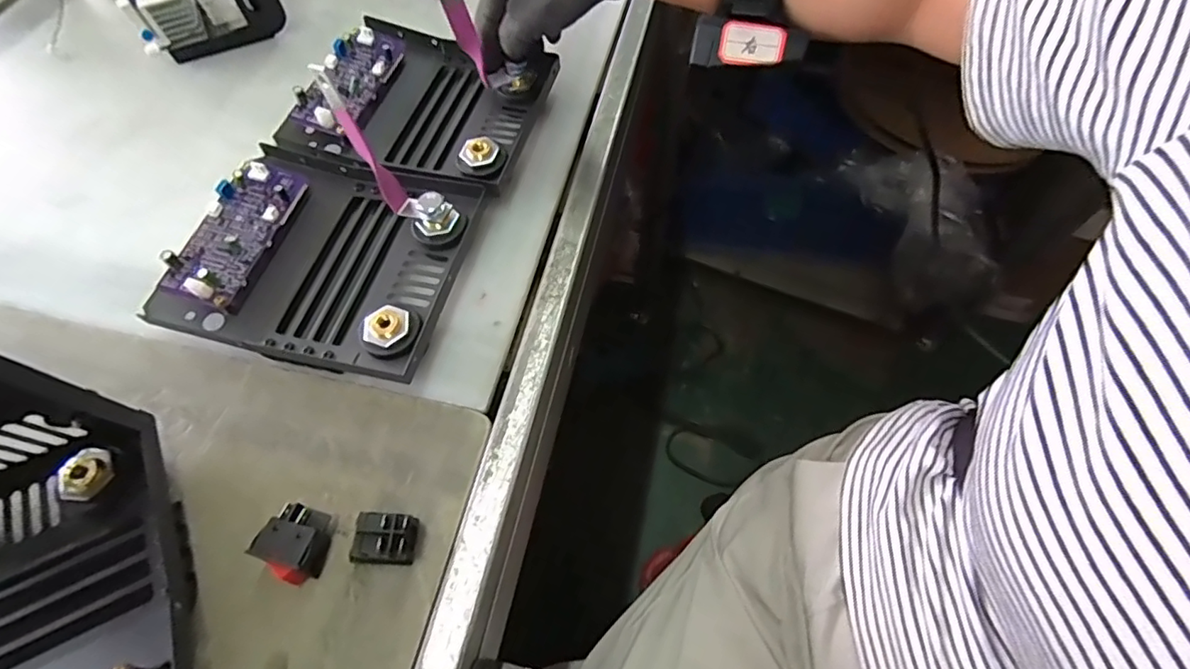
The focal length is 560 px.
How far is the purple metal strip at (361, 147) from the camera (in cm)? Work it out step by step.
Edge pixels: (308, 65), (416, 218)
Physical span ~ 11.8 cm
Span in the image = sqrt((416 - 308)**2 + (218 - 65)**2) = 187 px
Distance = focal length * physical span / span in the image = 560 * 11.8 / 187 = 35.3 cm
